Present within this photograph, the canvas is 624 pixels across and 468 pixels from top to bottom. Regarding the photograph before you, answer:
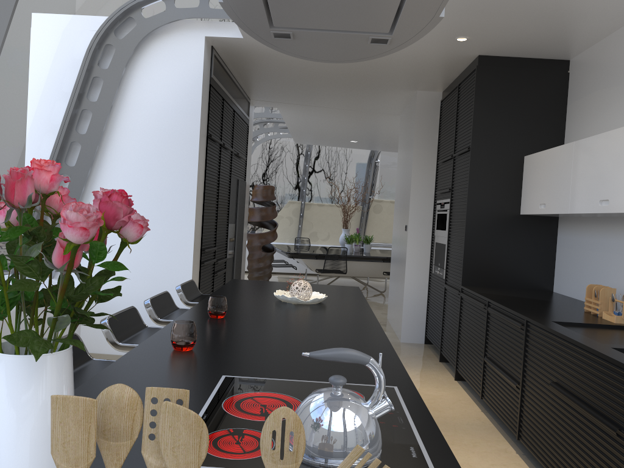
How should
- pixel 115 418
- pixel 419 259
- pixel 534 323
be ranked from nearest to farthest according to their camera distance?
pixel 115 418
pixel 534 323
pixel 419 259

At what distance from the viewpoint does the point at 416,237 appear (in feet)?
20.4

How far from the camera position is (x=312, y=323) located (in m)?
2.70

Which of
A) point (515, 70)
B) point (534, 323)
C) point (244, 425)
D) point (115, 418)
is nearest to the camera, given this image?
point (115, 418)

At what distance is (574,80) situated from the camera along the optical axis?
183 inches

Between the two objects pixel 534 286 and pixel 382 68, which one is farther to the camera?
pixel 382 68

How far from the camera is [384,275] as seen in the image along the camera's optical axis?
998 cm

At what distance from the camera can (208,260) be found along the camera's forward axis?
5.35m

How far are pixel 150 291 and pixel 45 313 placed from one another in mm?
3972

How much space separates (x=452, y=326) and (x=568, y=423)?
2355 mm

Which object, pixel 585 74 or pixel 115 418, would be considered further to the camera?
pixel 585 74

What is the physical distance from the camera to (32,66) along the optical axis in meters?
3.93

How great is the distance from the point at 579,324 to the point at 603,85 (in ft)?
6.69

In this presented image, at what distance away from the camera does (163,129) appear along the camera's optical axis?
4744 mm

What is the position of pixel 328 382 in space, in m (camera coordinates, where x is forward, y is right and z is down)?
(1.73, 0.05, 0.48)

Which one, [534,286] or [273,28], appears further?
[534,286]

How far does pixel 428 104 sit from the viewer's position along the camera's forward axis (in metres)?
6.17

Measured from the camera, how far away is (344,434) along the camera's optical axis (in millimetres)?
1157

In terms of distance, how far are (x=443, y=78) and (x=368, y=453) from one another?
547cm

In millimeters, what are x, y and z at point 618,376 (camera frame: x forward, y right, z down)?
(2289, 1297, 603)

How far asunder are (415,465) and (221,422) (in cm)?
49

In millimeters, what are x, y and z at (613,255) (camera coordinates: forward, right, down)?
(3858, 2156, 154)

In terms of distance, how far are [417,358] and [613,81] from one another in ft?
10.2
